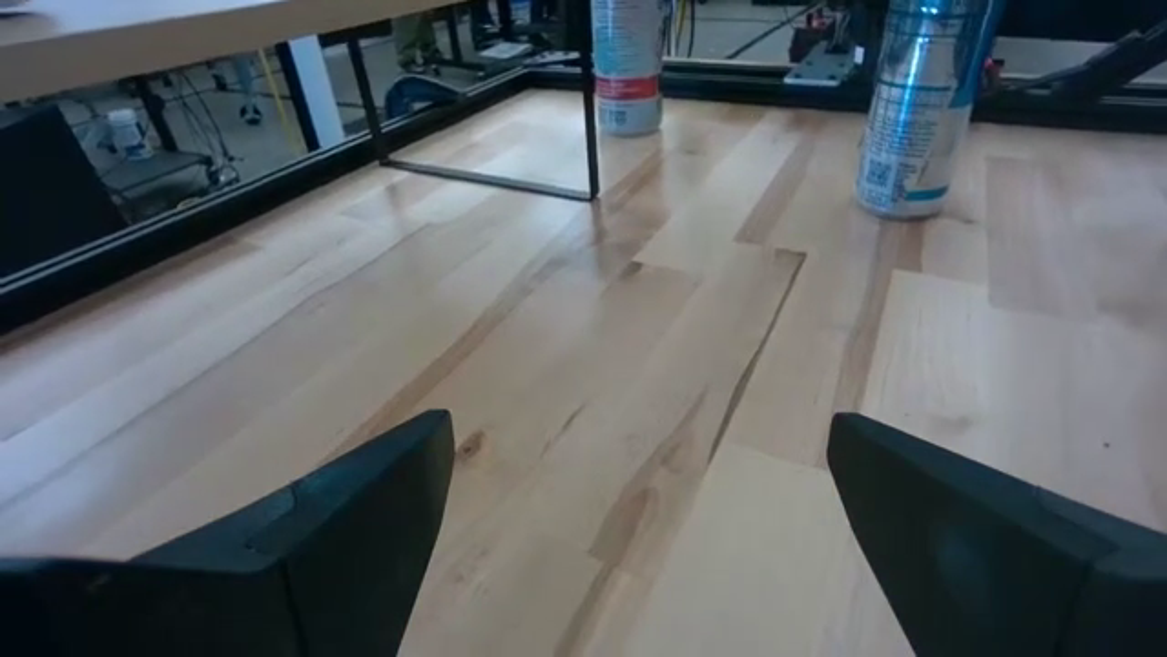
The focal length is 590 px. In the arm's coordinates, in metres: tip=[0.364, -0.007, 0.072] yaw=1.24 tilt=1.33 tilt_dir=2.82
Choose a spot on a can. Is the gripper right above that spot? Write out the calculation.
Can: pixel (633, 30)
Going straight down, the gripper lands: below the image
Error right in the image ≈ 0.023 m
Error up in the image ≈ 0.433 m
Image right, in the arm's axes = (cos(yaw), sin(yaw)) = (cos(1.24), sin(1.24)) = (0.325, 0.946)
Image up, in the arm's axes = (-sin(yaw), cos(yaw)) = (-0.946, 0.325)
Move = error right × image right + error up × image up = 0.023 × (0.325, 0.946) + 0.433 × (-0.946, 0.325) = (-0.402, 0.162) m
Target = tip + move = (0.364, -0.007) + (-0.402, 0.162) = (-0.038, 0.155) m
Distance to move = √((-0.402)² + 0.162²) = 0.433 m
Lined up (within 0.02 m)? 0.433 ≥ 0.02, so no
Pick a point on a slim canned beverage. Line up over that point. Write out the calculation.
Slim canned beverage: pixel (938, 30)
Going straight down, the gripper lands: below the image
Error right in the image ≈ 0.166 m
Error up in the image ≈ 0.253 m
Image right, in the arm's axes = (cos(yaw), sin(yaw)) = (cos(1.24), sin(1.24)) = (0.325, 0.946)
Image up, in the arm's axes = (-sin(yaw), cos(yaw)) = (-0.946, 0.325)
Move = error right × image right + error up × image up = 0.166 × (0.325, 0.946) + 0.253 × (-0.946, 0.325) = (-0.185, 0.239) m
Target = tip + move = (0.364, -0.007) + (-0.185, 0.239) = (0.179, 0.232) m
Distance to move = √((-0.185)² + 0.239²) = 0.302 m
Already lined up (within 0.02 m)? 0.302 ≥ 0.02, so no
